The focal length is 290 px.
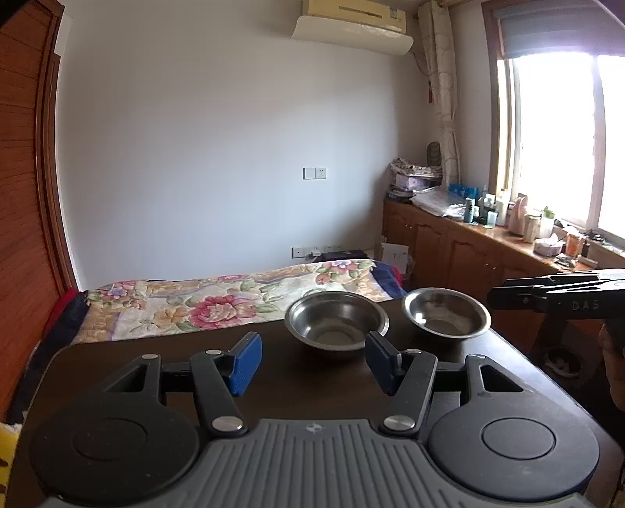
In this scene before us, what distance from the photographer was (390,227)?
217.7cm

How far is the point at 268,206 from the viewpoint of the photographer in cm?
197.7

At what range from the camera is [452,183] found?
1.81 meters

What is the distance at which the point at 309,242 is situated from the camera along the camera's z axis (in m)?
2.17

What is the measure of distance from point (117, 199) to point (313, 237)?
1475 millimetres

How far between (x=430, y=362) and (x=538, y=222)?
5.060ft

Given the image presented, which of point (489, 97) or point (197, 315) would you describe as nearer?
point (197, 315)

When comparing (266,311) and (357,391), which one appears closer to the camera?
(357,391)

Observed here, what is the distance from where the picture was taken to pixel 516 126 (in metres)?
1.37

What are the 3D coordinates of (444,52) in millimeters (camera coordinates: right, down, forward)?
(911, -1549, 1472)

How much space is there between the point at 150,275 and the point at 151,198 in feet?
1.87

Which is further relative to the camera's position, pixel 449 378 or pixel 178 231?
pixel 178 231

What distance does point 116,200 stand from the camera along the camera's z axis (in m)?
1.61

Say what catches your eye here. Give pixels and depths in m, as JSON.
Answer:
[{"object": "dark table", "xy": [116, 351], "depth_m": 0.325}]

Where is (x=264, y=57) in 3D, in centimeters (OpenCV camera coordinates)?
(-35.1, -143.3, 154.8)

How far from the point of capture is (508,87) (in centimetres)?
129.5

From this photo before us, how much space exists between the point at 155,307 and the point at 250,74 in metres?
1.56

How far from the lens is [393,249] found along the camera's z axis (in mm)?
2058
